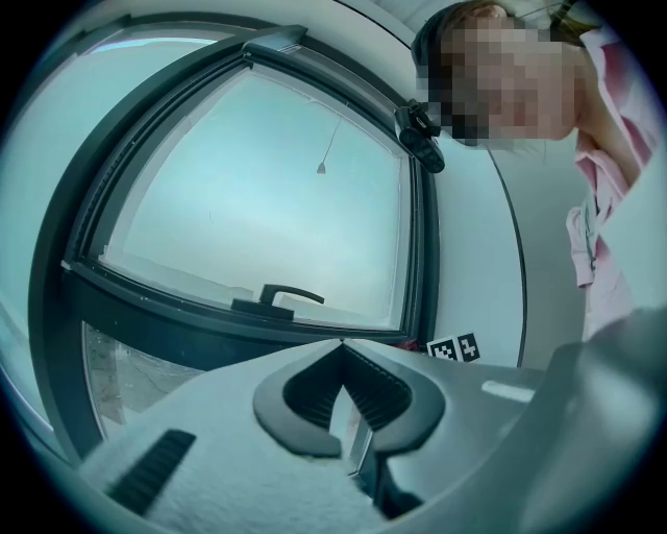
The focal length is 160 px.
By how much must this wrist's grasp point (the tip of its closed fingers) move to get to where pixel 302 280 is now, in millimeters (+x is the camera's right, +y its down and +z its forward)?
(-87, -16, 249)

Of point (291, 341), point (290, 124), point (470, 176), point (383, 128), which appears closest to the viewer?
point (291, 341)

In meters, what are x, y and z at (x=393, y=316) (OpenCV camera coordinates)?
(0.182, 0.170, 0.479)

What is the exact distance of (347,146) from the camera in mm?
475

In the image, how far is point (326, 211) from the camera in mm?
410

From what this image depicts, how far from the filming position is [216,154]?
274 mm

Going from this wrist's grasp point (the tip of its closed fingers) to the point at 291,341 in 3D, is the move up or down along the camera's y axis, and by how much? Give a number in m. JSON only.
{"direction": "down", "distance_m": 0.083}

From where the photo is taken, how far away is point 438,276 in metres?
0.461

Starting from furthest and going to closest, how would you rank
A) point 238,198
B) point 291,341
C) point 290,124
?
point 290,124, point 238,198, point 291,341

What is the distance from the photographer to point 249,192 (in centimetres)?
31.3

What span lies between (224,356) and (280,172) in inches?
16.22

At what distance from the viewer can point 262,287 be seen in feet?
1.016

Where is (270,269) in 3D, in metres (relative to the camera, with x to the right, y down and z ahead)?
(-0.142, 0.012, 0.324)

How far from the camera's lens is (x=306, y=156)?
394mm

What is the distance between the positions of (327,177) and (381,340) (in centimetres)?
46.5

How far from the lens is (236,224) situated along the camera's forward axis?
0.295 metres

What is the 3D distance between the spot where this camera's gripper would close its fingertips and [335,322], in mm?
294

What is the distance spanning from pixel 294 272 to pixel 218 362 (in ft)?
0.755

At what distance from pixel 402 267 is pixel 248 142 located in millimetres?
582

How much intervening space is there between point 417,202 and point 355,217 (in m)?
0.256

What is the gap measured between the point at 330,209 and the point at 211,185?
0.979 ft

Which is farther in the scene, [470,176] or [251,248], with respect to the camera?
[470,176]

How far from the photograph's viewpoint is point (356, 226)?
45.7 cm

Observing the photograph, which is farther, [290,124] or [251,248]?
[290,124]

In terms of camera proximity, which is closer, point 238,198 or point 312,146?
point 238,198

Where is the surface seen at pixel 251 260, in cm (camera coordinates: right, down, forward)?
(-17.7, -0.8, 30.6)

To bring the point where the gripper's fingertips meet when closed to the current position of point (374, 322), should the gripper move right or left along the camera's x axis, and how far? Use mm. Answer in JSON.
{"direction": "right", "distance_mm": 107}
